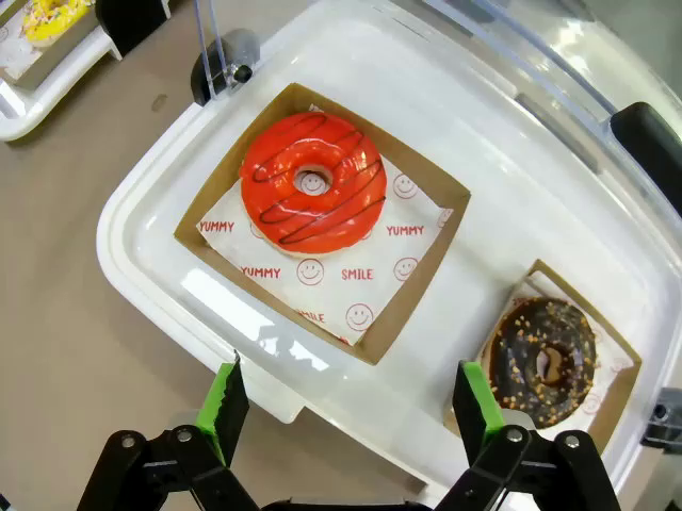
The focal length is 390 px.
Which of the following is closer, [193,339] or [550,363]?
[193,339]

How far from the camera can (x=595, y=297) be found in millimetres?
272

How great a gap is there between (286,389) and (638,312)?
0.316 metres

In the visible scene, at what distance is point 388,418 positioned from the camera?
0.233 meters

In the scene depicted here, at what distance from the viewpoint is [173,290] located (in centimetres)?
22.6

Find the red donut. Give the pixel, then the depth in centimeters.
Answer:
(311, 184), 23.5 centimeters

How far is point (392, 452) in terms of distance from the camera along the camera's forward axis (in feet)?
0.743

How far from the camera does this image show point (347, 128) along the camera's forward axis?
0.230 metres

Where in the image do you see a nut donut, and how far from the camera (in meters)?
(544, 363), 0.235 meters

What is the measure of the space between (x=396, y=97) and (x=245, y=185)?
0.137 metres

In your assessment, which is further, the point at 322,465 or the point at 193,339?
the point at 322,465

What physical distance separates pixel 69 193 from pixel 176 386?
16.7 cm

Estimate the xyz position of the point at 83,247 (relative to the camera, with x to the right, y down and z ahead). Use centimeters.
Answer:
(-18.6, -1.2, 23.6)

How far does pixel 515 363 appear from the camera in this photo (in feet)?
0.735

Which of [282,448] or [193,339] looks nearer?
[193,339]

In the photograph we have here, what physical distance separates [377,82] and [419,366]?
20.9 centimetres

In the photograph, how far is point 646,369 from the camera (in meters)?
0.268

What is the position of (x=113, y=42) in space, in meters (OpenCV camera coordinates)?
(-0.186, -0.182, 0.240)

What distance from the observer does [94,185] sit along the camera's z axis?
244 mm
